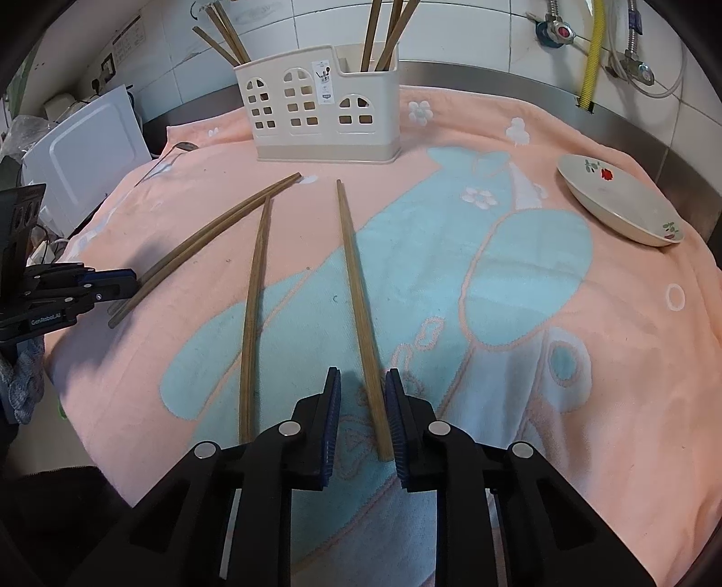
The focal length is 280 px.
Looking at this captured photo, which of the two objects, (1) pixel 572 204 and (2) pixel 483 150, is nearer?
(1) pixel 572 204

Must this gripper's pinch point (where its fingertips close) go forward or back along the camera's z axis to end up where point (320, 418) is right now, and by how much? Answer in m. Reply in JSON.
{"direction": "back", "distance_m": 0.049}

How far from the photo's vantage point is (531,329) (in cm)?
13.6

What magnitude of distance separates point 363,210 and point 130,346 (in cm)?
21.6

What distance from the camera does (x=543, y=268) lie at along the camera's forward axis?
16.2cm

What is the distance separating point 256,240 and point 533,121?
389 mm

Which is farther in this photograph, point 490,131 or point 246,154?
point 246,154

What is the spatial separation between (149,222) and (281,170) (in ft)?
0.610

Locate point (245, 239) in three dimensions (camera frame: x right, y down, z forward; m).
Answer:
(-0.094, -0.055, 0.209)

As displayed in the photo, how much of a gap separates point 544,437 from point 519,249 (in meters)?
0.134

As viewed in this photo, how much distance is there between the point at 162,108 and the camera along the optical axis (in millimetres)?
422

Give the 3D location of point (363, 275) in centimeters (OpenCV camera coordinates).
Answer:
(0.2, -1.9, 17.2)

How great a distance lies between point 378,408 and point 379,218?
0.478 ft

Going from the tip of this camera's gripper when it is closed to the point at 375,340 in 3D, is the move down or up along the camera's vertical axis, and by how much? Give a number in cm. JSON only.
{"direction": "up", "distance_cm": 1.9}

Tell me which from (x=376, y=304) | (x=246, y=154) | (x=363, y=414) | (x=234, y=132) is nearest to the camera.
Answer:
(x=363, y=414)

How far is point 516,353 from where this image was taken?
0.129 meters

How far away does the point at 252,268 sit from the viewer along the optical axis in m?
0.182

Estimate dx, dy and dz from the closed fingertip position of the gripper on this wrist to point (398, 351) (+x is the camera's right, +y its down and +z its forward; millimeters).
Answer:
(18, -14, 9)

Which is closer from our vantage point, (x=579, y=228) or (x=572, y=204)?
(x=579, y=228)

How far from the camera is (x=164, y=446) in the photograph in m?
0.110

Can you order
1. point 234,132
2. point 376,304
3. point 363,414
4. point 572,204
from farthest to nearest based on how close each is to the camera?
point 234,132
point 572,204
point 376,304
point 363,414

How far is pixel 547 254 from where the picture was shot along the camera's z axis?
172 mm

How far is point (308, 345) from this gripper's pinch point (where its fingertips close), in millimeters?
37

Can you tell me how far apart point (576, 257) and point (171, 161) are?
0.627 m

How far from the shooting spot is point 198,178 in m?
0.320

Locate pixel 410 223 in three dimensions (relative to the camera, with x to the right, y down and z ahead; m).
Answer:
(0.038, -0.064, 0.203)

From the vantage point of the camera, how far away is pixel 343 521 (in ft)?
0.296
